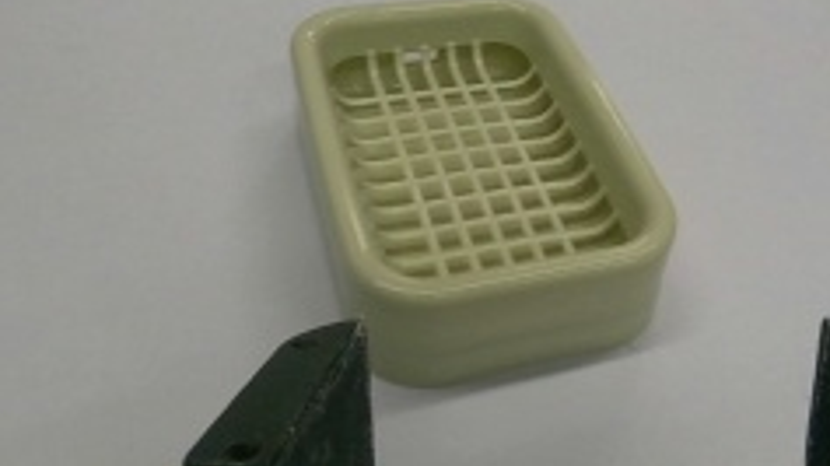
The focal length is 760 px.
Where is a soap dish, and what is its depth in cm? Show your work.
Position in the image: (485, 180)
Opposite edges: (323, 215), (630, 143)
Apparent span = √((630 − 323)² + (215 − 143)²) = 315 px
True span ≈ 8.5 cm
Depth = focal length × true span / apparent span = 760 × 8.5 / 315 = 20.5 cm
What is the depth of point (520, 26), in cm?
24.5
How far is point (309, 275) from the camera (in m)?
0.212
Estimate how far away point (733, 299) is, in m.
0.221
